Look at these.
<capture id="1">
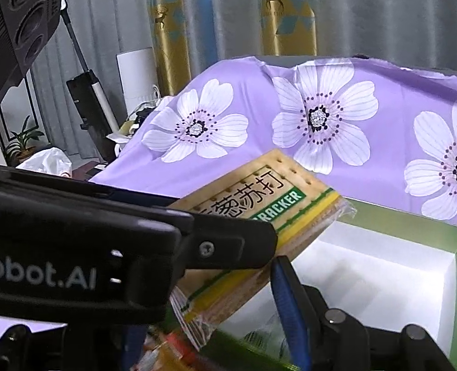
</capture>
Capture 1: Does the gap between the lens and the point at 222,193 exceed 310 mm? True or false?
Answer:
false
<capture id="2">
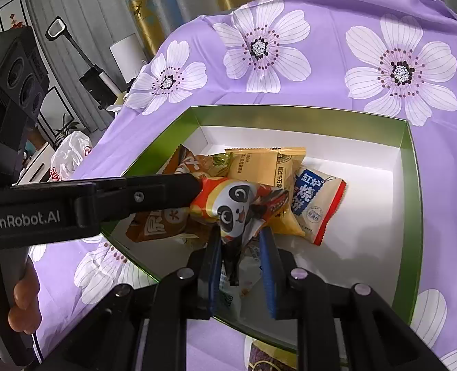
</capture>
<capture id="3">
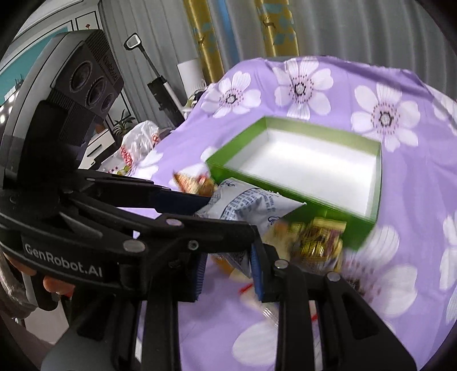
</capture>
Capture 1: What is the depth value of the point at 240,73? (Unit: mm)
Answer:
608
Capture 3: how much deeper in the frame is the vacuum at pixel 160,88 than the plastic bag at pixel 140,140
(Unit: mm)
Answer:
365
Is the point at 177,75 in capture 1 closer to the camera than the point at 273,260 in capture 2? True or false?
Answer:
false
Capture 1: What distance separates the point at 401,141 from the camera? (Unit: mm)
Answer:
426
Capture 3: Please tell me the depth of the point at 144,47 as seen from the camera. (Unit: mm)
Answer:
1178
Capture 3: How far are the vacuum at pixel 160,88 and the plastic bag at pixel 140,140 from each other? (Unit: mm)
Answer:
661
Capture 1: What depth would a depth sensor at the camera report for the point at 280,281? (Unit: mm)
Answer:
99
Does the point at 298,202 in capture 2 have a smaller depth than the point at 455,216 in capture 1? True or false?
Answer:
true
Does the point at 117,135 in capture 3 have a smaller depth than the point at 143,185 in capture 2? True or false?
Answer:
false
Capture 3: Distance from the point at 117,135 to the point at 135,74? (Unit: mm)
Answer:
817
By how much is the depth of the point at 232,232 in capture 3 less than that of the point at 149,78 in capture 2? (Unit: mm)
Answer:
459
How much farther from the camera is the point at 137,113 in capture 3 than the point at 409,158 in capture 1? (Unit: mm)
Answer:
1622
